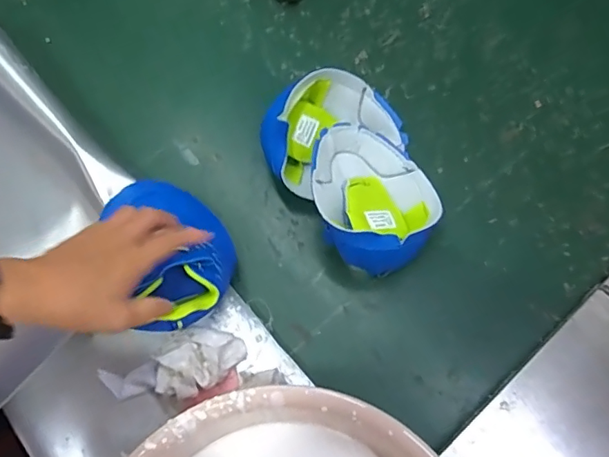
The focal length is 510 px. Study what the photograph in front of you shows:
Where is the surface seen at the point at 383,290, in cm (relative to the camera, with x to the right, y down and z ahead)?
(9.0, 7.1, 57.9)

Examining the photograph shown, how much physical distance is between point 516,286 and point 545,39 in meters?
0.36

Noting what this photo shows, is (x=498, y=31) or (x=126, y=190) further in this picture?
(x=498, y=31)

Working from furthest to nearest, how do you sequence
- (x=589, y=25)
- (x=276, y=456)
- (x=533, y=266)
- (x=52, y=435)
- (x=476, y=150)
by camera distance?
(x=589, y=25)
(x=476, y=150)
(x=533, y=266)
(x=52, y=435)
(x=276, y=456)

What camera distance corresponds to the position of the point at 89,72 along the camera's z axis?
70.6 cm

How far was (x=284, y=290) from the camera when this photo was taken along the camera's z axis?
0.58 m

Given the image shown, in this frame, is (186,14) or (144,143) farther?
(186,14)

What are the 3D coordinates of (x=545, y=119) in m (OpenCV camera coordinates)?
(0.310, -0.140, 0.651)

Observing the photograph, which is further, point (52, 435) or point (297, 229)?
point (297, 229)

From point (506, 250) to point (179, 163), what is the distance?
411 millimetres

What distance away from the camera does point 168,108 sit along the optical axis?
0.68 meters

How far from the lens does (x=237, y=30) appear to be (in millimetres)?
723

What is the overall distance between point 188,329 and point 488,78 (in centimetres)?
50.1

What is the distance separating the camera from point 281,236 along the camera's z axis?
0.61 m

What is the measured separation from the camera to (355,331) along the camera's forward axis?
0.56m

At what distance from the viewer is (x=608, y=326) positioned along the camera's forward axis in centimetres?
52.5

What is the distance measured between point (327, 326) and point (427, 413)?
13.8 centimetres

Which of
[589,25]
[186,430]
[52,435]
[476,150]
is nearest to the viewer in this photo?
[186,430]

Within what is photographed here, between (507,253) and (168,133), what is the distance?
445 millimetres

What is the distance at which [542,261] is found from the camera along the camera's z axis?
57.8 cm

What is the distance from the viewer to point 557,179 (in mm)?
619

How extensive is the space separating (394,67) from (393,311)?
13.26 inches

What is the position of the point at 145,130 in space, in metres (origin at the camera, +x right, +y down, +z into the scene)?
(-0.210, -0.129, 0.668)
